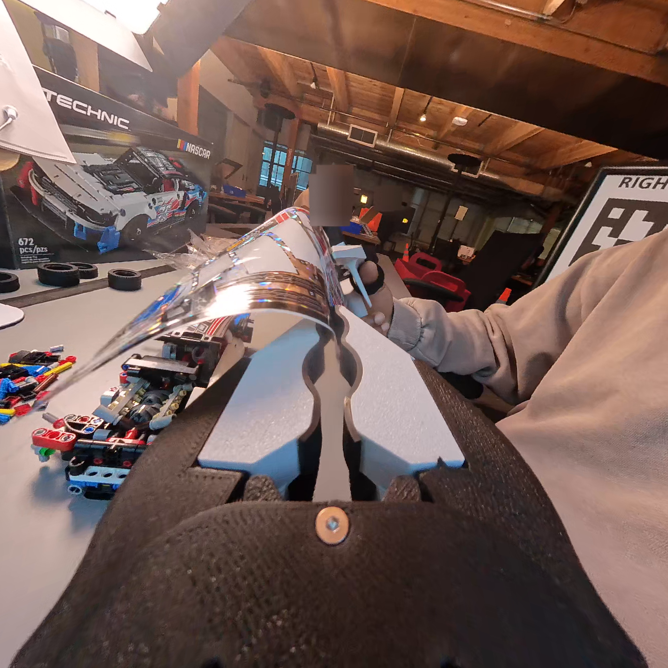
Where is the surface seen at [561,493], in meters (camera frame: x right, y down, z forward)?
(0.187, 0.131, 0.231)

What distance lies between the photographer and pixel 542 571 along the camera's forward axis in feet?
0.154

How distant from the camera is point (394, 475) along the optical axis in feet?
0.217

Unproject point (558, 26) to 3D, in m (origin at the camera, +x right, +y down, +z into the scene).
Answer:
(2.271, -3.111, 2.834)

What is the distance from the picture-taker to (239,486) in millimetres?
60

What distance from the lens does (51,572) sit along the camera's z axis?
13.9 centimetres

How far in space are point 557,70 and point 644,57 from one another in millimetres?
768

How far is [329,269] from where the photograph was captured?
14.5 cm

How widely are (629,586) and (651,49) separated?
5021 millimetres

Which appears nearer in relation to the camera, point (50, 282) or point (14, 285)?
point (14, 285)

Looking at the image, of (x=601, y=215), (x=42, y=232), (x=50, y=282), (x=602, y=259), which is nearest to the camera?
(x=602, y=259)

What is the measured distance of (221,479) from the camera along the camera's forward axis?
6.1cm

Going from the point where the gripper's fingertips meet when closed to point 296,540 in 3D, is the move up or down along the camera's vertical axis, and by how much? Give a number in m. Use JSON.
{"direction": "down", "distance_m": 0.050}

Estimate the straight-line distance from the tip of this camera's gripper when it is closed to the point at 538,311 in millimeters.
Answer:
342

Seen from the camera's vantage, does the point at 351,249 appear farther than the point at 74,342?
No

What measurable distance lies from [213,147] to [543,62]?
13.937 ft

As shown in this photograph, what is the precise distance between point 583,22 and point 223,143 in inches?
194.42

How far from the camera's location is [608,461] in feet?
0.704

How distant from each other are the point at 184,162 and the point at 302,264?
654 mm

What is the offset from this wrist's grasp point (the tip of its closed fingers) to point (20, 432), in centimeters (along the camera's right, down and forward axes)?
(-22.1, 8.4, 4.5)

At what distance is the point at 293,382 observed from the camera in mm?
87

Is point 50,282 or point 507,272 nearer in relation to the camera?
point 50,282

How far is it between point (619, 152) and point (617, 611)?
697.3 cm

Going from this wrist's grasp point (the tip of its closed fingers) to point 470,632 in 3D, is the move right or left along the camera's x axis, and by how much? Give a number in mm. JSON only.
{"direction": "right", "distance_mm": 19}

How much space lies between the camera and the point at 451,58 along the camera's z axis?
10.136ft

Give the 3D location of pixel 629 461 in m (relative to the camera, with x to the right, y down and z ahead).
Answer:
(0.216, 0.093, 0.204)

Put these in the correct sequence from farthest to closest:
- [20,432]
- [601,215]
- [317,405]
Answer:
[601,215] > [20,432] > [317,405]
